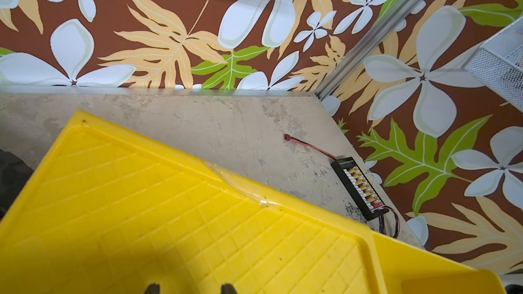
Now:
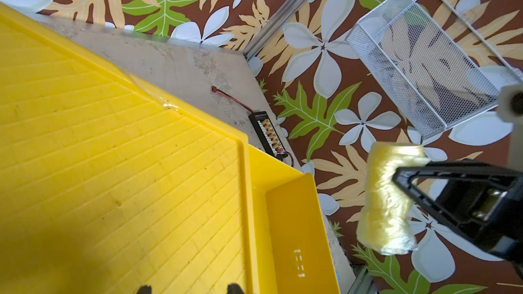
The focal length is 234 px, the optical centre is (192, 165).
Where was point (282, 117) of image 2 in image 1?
[373, 161]
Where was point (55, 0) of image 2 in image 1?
[134, 73]
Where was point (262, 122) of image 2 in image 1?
[349, 171]
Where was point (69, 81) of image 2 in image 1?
[155, 191]
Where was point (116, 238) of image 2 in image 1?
out of view
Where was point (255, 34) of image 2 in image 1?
[329, 72]
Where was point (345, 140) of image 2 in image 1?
[474, 190]
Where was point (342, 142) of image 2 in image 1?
[470, 192]
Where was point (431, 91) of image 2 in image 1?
out of view
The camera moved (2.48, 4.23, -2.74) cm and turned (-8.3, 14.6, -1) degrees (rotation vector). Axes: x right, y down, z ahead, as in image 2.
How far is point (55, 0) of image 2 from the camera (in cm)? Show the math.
Match in image 1: (134, 73)
Lens distortion: small, but non-square pixels can throw off triangulation
Depth by eye ≈ 42.6 cm
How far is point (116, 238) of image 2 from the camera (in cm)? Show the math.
Match in image 1: out of view, so can't triangulate
Depth by eye ≈ 12.2 cm
